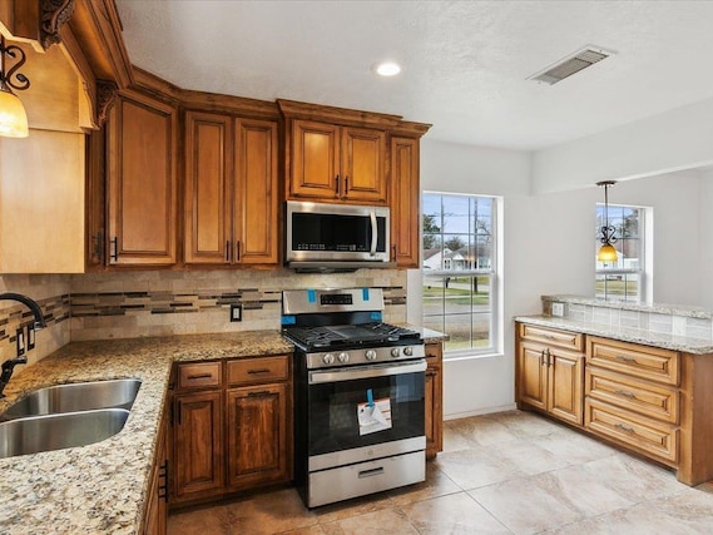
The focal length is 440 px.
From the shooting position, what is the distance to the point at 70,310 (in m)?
2.71

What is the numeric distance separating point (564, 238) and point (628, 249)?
46.3 inches

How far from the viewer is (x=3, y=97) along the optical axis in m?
1.31

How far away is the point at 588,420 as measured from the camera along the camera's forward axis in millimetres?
3467

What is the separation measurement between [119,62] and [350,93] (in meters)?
1.30

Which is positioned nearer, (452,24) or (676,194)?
(452,24)

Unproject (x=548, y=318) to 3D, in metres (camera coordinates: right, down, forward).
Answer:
(1.75, 0.47, 4.03)

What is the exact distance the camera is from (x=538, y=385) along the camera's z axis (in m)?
3.95

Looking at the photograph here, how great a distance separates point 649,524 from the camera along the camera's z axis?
240cm

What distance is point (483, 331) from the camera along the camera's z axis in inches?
164

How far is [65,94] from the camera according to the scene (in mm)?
1812

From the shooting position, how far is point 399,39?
6.72 ft

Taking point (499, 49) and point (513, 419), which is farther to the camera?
point (513, 419)

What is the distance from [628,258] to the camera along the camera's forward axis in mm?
4997

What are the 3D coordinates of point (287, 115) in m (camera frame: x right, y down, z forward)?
(-0.45, -0.99, 2.89)

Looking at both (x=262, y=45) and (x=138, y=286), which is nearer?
(x=262, y=45)

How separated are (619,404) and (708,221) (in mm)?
3388

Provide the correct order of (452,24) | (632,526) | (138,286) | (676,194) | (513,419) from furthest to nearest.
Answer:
1. (676,194)
2. (513,419)
3. (138,286)
4. (632,526)
5. (452,24)

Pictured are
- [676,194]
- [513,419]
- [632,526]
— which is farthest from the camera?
[676,194]

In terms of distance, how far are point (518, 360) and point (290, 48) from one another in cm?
336

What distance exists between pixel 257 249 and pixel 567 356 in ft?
8.71

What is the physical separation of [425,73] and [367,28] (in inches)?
22.7

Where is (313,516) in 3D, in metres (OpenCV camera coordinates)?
(-0.24, 1.40, 2.47)
